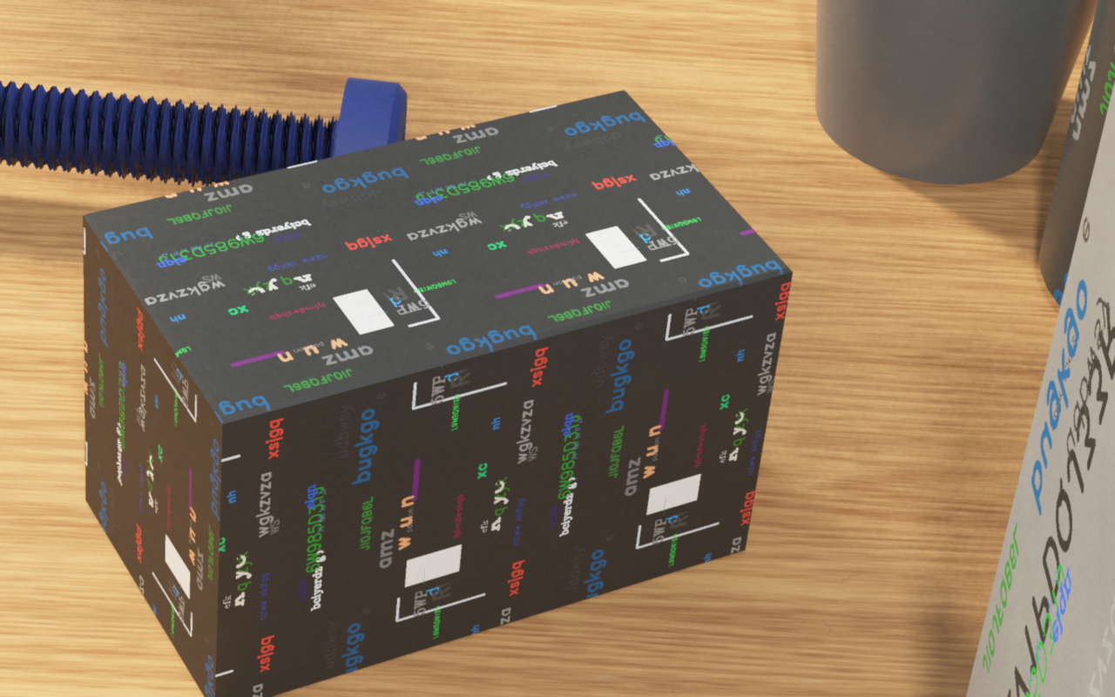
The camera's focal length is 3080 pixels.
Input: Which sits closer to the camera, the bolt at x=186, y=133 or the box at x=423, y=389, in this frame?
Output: The box sits closer.
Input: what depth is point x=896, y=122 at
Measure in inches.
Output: Depth: 29.1 in.
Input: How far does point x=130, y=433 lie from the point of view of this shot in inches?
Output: I'd estimate 23.4 in.
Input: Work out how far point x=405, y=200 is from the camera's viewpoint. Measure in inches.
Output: 23.6 in or so.
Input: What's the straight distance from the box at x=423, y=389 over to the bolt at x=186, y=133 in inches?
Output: About 6.1 in.
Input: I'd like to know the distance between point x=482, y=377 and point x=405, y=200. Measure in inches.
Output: I'd say 1.9 in.
